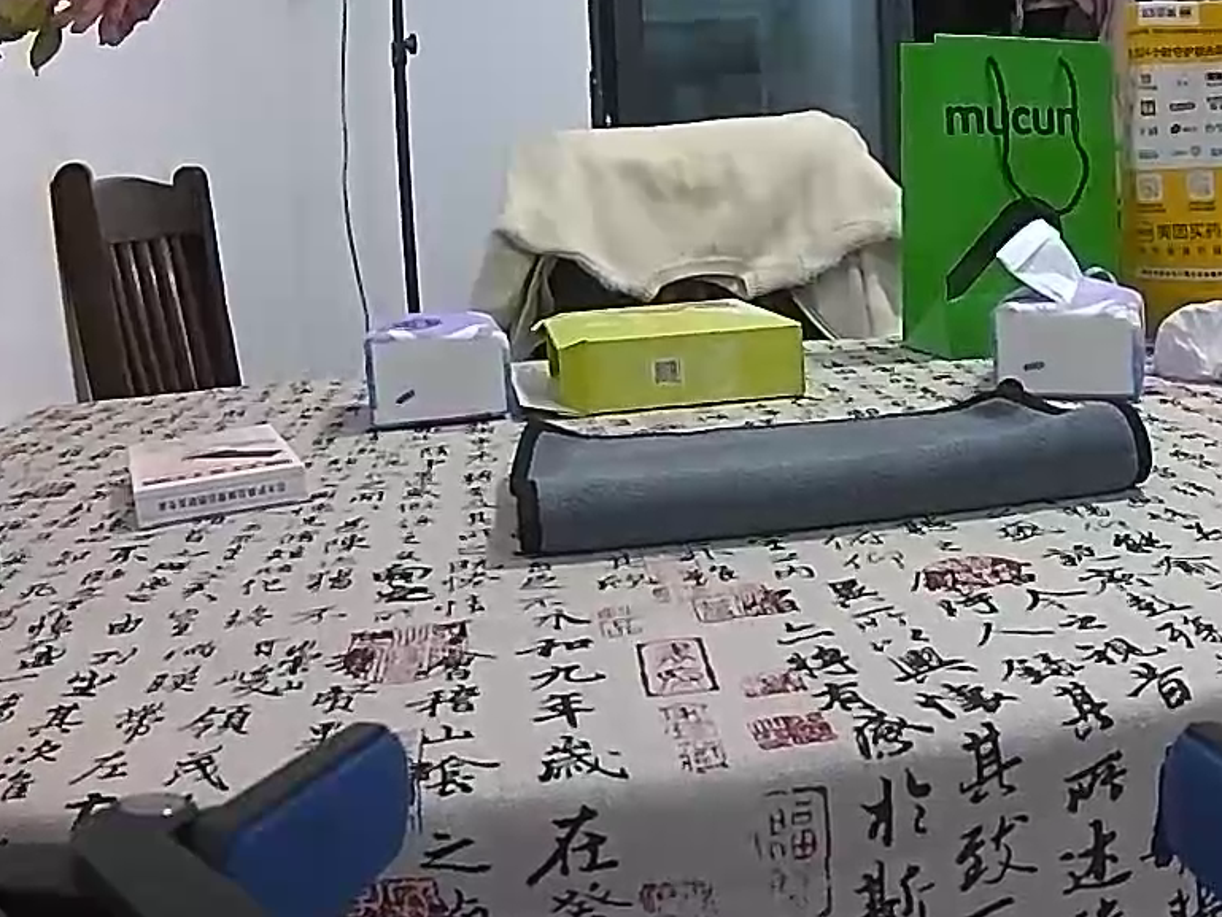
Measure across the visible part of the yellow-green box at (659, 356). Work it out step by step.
Actual size ~ 17.9 cm
Edge pixels: (549, 367), (803, 343)
Apparent size = sqrt((803 - 549)**2 + (367 - 343)**2) = 255 px
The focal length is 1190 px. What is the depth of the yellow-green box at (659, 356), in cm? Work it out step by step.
Depth = focal length * actual size / apparent size = 1190 * 17.9 / 255 = 83.5 cm
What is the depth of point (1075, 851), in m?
0.34
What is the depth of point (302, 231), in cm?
199.1
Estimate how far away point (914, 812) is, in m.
0.32
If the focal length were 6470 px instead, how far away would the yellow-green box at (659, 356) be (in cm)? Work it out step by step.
Depth = focal length * actual size / apparent size = 6470 * 17.9 / 255 = 454.2 cm
